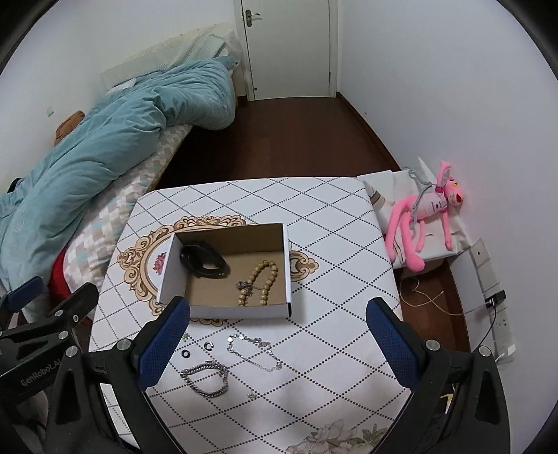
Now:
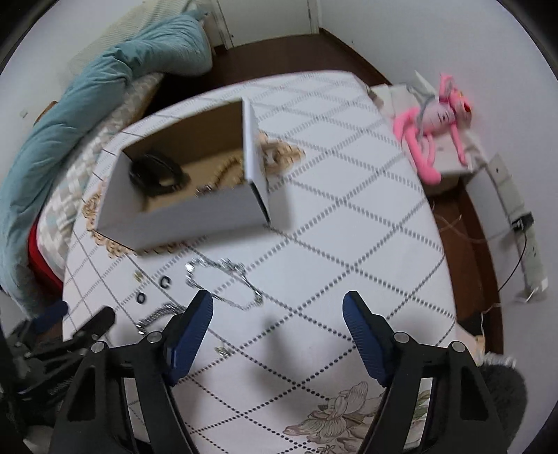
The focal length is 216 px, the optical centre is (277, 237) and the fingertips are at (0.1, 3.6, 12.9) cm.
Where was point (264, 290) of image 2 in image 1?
[283, 360]
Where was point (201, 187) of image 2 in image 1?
[242, 283]
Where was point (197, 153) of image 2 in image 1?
[237, 249]
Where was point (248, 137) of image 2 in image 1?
[286, 264]
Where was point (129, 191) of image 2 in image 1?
[179, 270]
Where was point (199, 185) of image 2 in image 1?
[240, 281]
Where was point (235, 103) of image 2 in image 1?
[276, 225]
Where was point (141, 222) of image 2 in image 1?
[195, 306]
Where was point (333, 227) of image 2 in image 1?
[332, 323]
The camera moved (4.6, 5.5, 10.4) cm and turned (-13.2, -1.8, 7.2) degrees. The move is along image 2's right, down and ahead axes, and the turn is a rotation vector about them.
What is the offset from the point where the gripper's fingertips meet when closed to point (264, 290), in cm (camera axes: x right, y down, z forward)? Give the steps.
In image 1: (283, 360)
Lens distortion: too large to triangulate
Depth by eye: about 18.8 cm
Right of the camera: about -1.1 cm
Down from the camera: about 4.8 cm
From the fingertips = (right, down, depth) - fingertips = (-1.1, 4.8, 18.8) - (0.1, 3.6, 12.9) = (-1.2, 1.2, 5.9) cm
Is that point where the fingertips would close? no
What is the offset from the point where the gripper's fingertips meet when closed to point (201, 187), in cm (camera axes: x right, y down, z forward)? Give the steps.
In image 1: (242, 283)
Lens distortion: too large to triangulate
Depth by eye: about 23.2 cm
Right of the camera: about -8.7 cm
Down from the camera: about -5.7 cm
From the fingertips = (right, down, depth) - fingertips = (-8.7, -5.7, 23.2) - (0.1, 3.6, 12.9) = (-8.8, -9.3, 10.3) cm
Is that point where the fingertips would close? no
